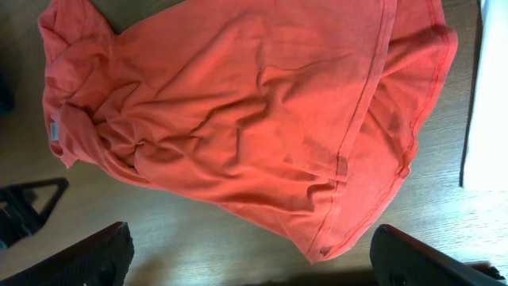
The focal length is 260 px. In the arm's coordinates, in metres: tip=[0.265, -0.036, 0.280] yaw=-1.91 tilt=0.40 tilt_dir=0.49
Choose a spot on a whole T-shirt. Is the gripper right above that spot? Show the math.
Whole T-shirt: pixel (249, 106)
Where the gripper would land: (313, 136)
Gap right in the picture ~ -0.093 m
Gap up in the picture ~ 0.041 m
Picture right, in the arm's axes = (cos(yaw), sin(yaw)) = (cos(-1.91), sin(-1.91)) = (-0.333, -0.943)
Picture up, in the arm's axes = (-sin(yaw), cos(yaw)) = (0.943, -0.333)
Move = gap right * picture right + gap up * picture up = -0.093 * (-0.333, -0.943) + 0.041 * (0.943, -0.333) = (0.070, 0.074) m
Goal = tip + move = (0.265, -0.036) + (0.070, 0.074) = (0.335, 0.038) m
Distance to move = sqrt(0.070**2 + 0.074**2) = 0.102 m
Lined up (within 0.02 m)? 0.102 >= 0.02, so no
